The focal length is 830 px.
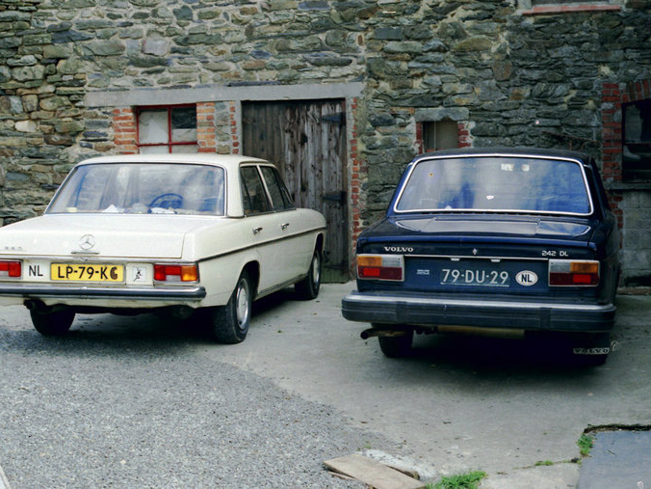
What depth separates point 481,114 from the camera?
10454 millimetres

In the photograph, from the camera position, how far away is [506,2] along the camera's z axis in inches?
407

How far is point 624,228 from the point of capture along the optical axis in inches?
397

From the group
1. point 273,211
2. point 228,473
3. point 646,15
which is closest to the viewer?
point 228,473

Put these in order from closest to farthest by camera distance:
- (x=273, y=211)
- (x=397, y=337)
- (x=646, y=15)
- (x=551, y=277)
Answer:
(x=551, y=277) → (x=397, y=337) → (x=273, y=211) → (x=646, y=15)

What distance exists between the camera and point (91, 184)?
7027 mm

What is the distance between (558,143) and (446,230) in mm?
5293

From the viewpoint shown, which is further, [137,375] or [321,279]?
[321,279]

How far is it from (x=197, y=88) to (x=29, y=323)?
454 cm

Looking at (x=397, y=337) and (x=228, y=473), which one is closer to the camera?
(x=228, y=473)

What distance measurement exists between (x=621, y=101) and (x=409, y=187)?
4868 millimetres

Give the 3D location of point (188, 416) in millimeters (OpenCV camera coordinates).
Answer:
(-807, 1008, 4863)

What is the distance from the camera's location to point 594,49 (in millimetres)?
10161

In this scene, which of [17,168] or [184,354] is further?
[17,168]

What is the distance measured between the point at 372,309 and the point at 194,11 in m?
6.97

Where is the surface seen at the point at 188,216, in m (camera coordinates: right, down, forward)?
(-1.10, -0.22, 6.66)

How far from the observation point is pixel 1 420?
4.60 metres

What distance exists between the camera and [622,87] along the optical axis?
10068 millimetres

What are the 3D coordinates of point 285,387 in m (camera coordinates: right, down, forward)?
(-0.27, 0.97, 5.63)

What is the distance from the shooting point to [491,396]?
5.45 meters

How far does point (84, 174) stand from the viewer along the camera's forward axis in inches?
282

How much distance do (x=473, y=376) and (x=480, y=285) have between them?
886mm

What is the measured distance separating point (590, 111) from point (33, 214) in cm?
760
